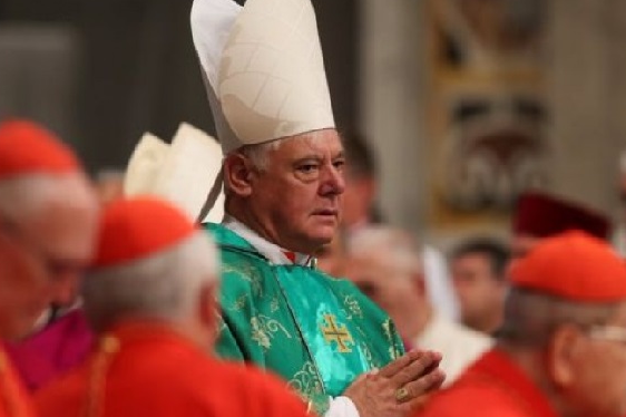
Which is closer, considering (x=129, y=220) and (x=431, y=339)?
(x=129, y=220)

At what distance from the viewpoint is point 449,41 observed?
26.5 metres

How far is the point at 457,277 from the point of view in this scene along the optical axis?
67.5 ft

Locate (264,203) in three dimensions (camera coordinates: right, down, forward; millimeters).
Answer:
(-111, -11, 10945)

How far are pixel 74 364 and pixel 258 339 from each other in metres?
0.93

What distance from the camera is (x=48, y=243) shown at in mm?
7468

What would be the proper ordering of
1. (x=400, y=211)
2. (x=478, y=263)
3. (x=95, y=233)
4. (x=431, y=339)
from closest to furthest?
(x=95, y=233), (x=431, y=339), (x=478, y=263), (x=400, y=211)

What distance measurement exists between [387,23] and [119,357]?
1867 cm

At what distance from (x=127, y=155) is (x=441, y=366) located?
37.2 feet

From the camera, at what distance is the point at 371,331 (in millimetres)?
11298

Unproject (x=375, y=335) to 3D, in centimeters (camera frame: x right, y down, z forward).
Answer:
(15, 30, 1131)

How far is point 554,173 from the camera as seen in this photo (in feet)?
85.3

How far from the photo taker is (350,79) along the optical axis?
26702mm

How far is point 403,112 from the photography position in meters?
26.4

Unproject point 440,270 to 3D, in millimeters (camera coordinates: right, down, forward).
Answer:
(528, 256, 19845)

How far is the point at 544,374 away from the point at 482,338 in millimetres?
7042

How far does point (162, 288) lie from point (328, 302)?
3.26 m

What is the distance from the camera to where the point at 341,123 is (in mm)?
26609

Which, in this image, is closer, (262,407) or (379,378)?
(262,407)

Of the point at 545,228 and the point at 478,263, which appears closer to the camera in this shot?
the point at 545,228

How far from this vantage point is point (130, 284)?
7.93 metres

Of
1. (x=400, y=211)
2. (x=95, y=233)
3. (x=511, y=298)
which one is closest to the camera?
(x=95, y=233)

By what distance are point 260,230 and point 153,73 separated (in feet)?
51.5
